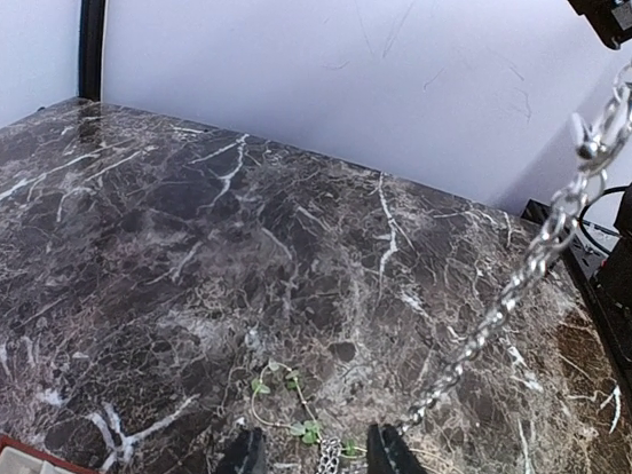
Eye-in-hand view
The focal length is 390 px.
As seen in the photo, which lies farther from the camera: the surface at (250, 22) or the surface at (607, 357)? surface at (250, 22)
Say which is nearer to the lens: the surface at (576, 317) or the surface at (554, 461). surface at (554, 461)
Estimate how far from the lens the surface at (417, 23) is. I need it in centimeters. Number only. 43.3
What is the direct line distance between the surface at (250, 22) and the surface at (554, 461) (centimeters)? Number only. 56.8
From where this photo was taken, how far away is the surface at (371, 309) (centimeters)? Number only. 26.8
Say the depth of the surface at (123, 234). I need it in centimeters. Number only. 27.3
